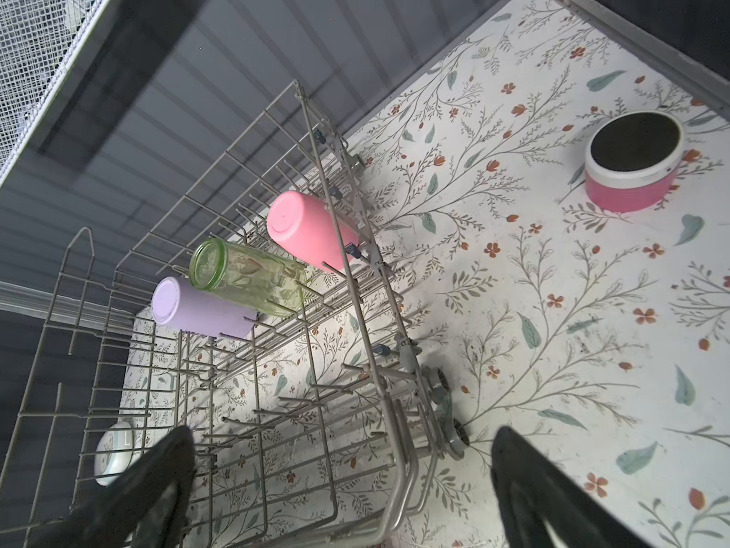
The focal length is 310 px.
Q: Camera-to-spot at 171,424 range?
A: 58.5 cm.
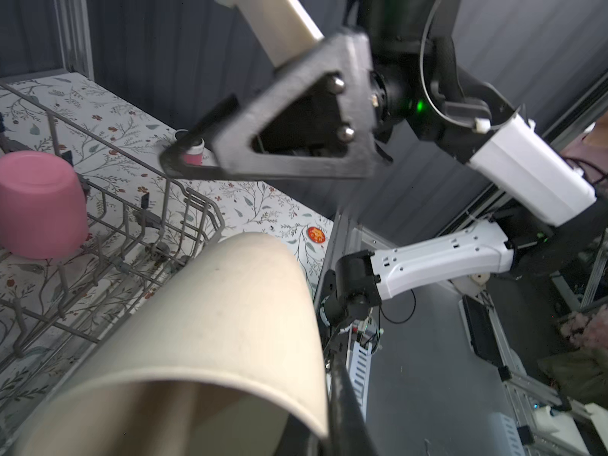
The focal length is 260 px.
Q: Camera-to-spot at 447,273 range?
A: 36.4 cm.
